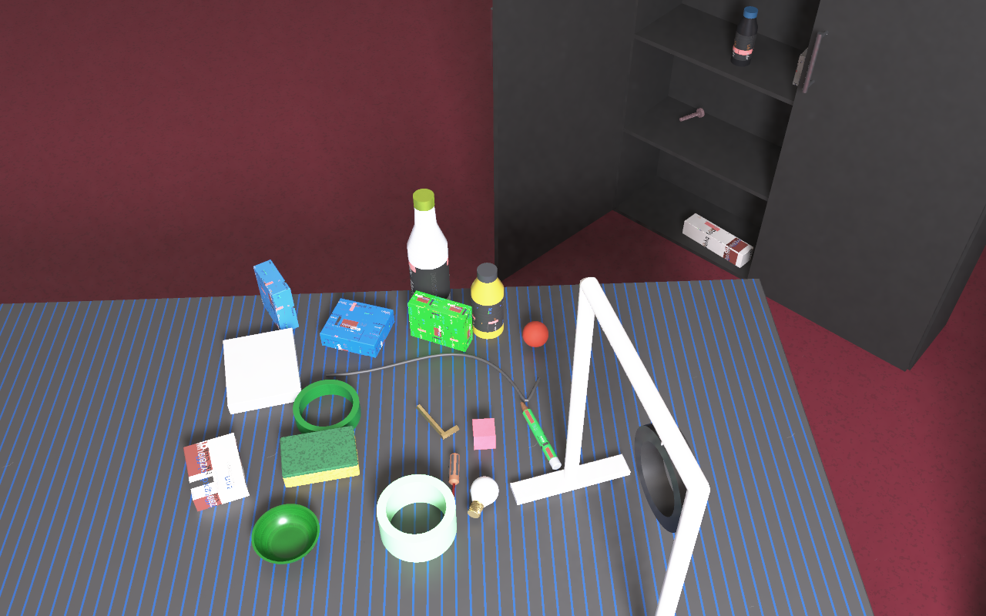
(1) What's the camera's distance to the box near (x=216, y=472) (m)? Just the number.
Solution: 1.24
(2) The ball near (x=535, y=333) — depth (m)? Just the number.
Solution: 1.40
(3) What is the depth value of the spot at pixel (x=717, y=175) (m)? Just the number.
Solution: 2.29
(4) What is the distance between the camera and the spot at pixel (x=430, y=304) (m)? Just the number.
Solution: 1.39
(5) Tell me the distance between the box near (x=216, y=472) and the spot at pixel (x=600, y=212). In m, please. Just the number.
Solution: 1.56
